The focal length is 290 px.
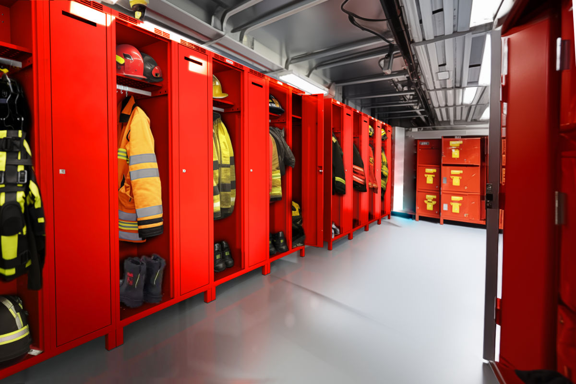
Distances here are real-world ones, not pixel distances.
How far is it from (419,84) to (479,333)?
13.0ft

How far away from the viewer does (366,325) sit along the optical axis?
2.47m

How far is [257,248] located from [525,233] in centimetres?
253

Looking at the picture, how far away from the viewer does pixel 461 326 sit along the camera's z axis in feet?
8.20

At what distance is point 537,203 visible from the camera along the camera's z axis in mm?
1410

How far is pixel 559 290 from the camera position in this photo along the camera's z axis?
1.29m

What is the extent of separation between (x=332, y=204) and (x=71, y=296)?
398 centimetres

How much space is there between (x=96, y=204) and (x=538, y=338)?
261 cm

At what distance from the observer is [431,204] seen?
7285 millimetres

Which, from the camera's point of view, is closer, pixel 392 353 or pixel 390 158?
pixel 392 353

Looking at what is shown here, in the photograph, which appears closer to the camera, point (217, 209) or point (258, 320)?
point (258, 320)

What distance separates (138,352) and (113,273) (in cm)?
58

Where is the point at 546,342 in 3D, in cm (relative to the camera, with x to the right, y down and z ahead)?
(120, 70, 137)

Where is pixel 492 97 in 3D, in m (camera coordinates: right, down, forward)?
(1.30, -0.60, 1.87)

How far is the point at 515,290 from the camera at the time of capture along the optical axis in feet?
5.18

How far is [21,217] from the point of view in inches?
61.0

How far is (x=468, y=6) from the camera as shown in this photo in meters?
2.62

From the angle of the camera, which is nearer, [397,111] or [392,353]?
[392,353]

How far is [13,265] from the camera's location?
4.99ft

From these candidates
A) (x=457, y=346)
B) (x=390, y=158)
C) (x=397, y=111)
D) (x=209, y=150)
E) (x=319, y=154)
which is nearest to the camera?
(x=457, y=346)

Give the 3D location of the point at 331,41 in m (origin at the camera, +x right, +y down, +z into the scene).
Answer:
(0.67, -2.32, 4.51)

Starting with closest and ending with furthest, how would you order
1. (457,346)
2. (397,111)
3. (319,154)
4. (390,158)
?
(457,346)
(319,154)
(390,158)
(397,111)

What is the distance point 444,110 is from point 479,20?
192 inches
